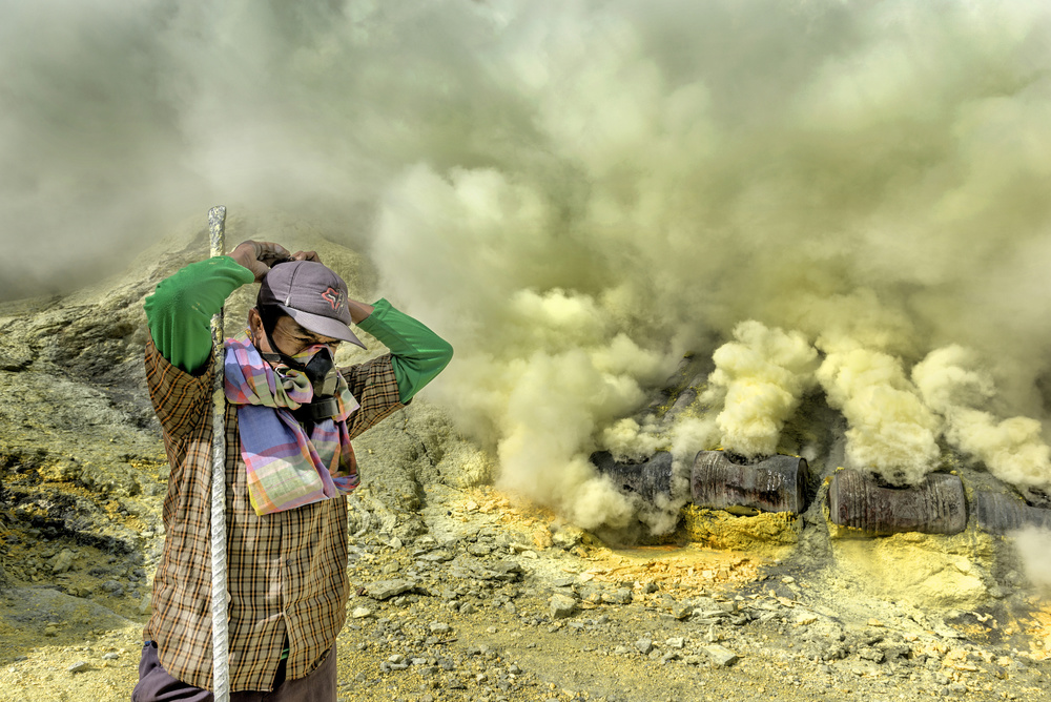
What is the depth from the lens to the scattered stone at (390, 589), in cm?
462.1
